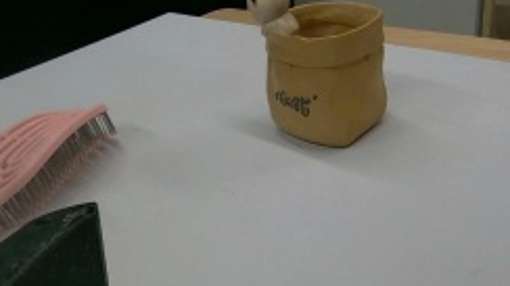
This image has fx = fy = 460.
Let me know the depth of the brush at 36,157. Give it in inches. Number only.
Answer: 11.6
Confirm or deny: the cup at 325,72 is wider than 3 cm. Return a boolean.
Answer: True
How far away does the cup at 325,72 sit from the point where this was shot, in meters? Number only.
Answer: 0.274
